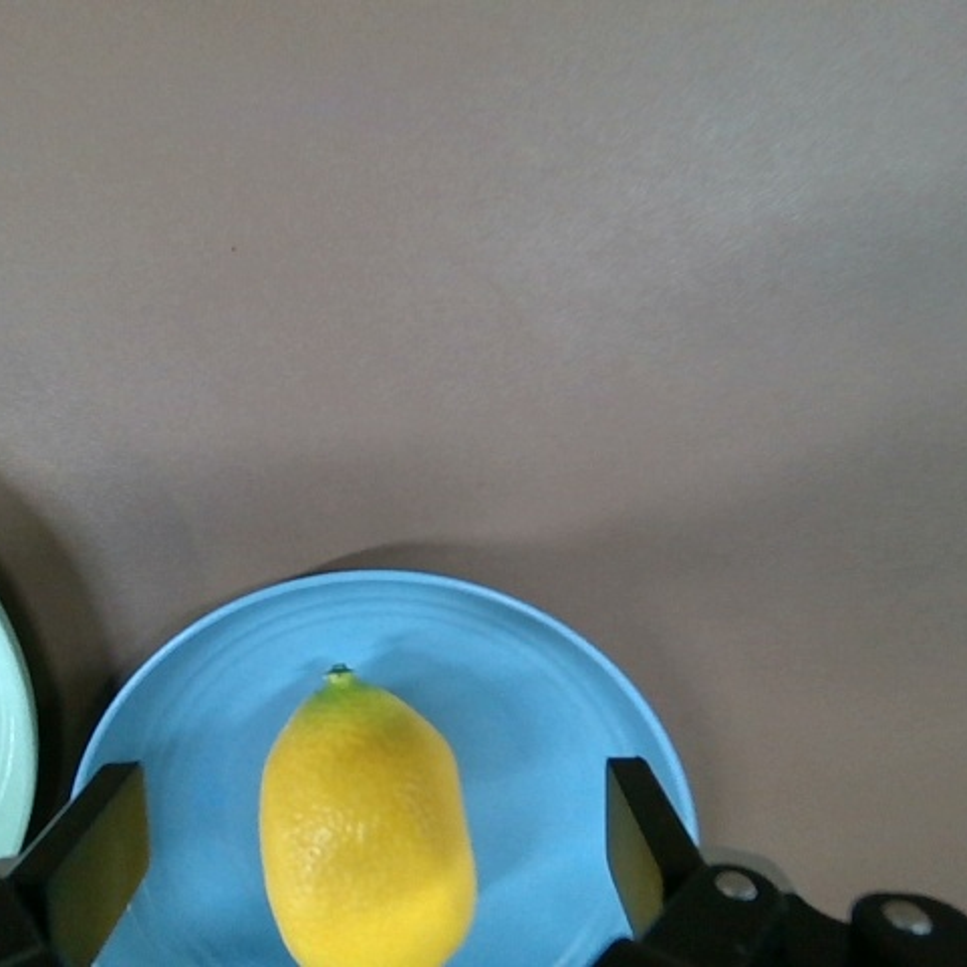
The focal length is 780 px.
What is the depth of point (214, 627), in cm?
22.8
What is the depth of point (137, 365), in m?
0.240
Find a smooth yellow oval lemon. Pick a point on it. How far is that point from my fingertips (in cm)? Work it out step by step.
Where the fingertips would meet: at (378, 770), depth ≈ 16.4 cm
Smooth yellow oval lemon: at (367, 826), depth ≈ 19.5 cm
Ahead = object depth - fingertip depth = 19.5 - 16.4 = 3.1 cm
Right of the fingertips ≈ -0.5 cm
Down from the fingertips ≈ 2.6 cm
Distance = √(ahead² + right² + down²) = √(3.1² + (-0.5)² + 2.6²) = 4.1 cm
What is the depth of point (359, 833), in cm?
19.4
